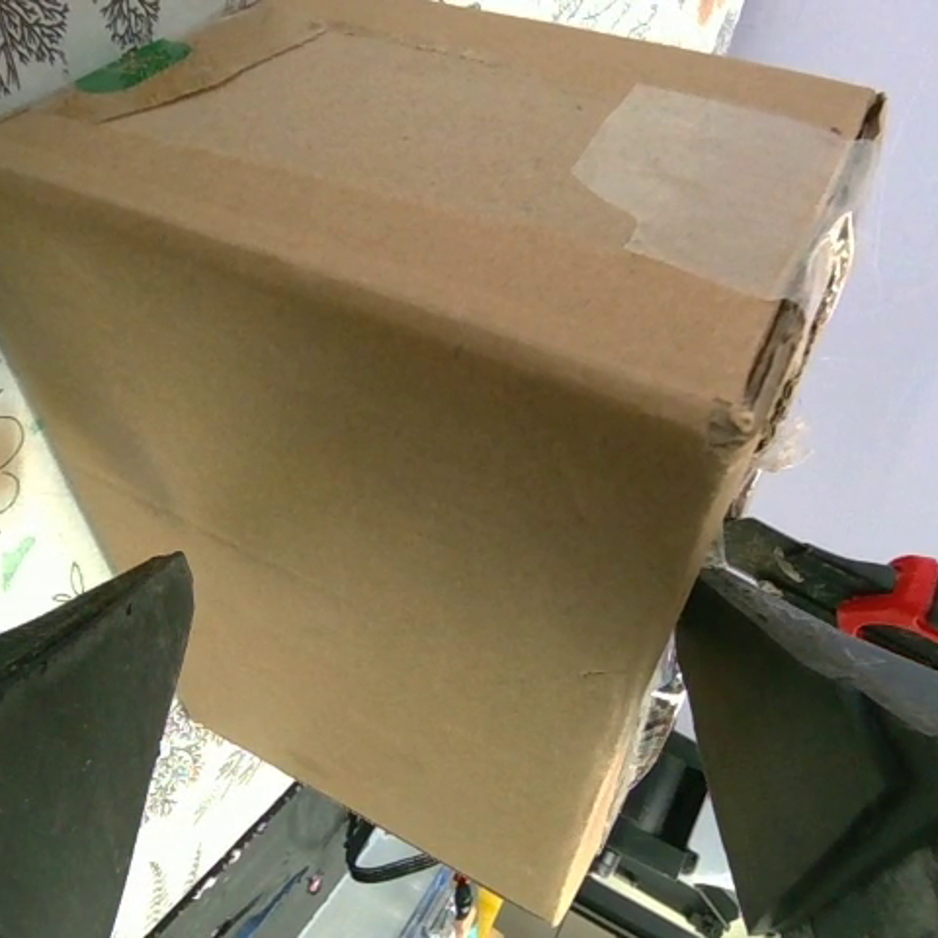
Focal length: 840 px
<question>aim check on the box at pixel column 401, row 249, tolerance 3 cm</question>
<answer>No.</answer>
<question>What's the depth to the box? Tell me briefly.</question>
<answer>Looks like 10.1 cm.</answer>
